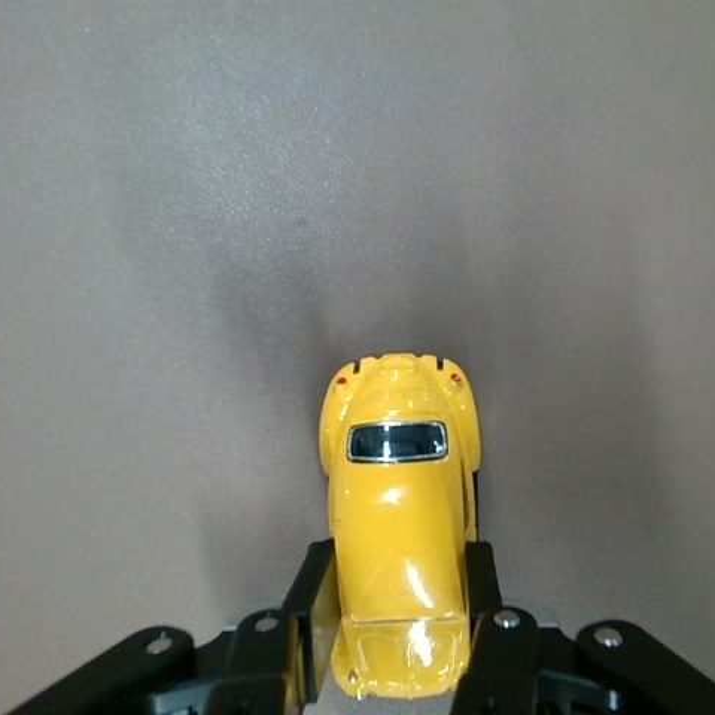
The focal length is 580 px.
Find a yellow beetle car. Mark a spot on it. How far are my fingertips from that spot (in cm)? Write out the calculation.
Where the fingertips would meet: pixel (402, 569), depth ≈ 16.4 cm
Yellow beetle car: pixel (398, 416), depth ≈ 15.9 cm
Ahead = object depth - fingertip depth = 15.9 - 16.4 = -0.5 cm
Right of the fingertips ≈ -0.1 cm
Down from the fingertips ≈ -4.4 cm
Straight-line distance = √(ahead² + right² + down²) = √((-0.5)² + (-0.1)² + (-4.4)²) = 4.4 cm
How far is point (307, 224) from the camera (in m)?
0.17
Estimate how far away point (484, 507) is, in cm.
19.0
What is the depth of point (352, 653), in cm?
15.7
